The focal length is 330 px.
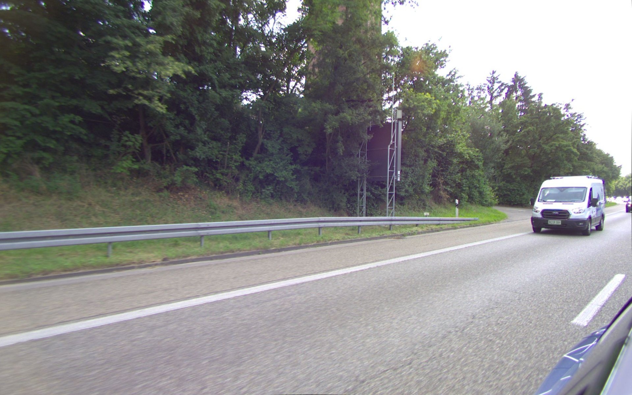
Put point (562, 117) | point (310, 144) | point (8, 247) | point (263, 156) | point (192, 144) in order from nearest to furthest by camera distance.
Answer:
point (8, 247) → point (192, 144) → point (263, 156) → point (310, 144) → point (562, 117)

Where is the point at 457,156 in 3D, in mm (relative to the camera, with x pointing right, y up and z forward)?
(10651, 2619, 23892)

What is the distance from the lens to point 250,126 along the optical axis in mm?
14272

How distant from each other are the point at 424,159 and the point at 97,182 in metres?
19.2

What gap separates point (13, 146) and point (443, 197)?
22.4 meters

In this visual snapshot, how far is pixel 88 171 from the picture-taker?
10.8m

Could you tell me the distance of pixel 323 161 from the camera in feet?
64.9

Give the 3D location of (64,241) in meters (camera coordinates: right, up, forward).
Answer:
(-4.79, -0.88, 6.32)

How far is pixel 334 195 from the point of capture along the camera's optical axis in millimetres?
15461

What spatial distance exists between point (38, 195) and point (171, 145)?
4470mm

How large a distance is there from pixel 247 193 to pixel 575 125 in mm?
48281

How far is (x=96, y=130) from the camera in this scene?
12.4 m

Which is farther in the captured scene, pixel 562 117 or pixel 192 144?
pixel 562 117

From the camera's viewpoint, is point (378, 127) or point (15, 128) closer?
point (15, 128)

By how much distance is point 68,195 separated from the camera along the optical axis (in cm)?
966

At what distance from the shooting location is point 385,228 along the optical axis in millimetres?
13214

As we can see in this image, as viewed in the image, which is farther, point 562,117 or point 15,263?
point 562,117

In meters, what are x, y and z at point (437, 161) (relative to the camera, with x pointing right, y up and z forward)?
(8.70, 2.16, 22.55)

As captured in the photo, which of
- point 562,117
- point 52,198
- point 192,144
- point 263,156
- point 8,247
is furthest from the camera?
point 562,117

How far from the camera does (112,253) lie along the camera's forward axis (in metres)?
7.07

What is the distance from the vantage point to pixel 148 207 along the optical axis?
10611mm

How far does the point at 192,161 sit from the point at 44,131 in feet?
19.3

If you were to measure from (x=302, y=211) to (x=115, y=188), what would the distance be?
7113 millimetres
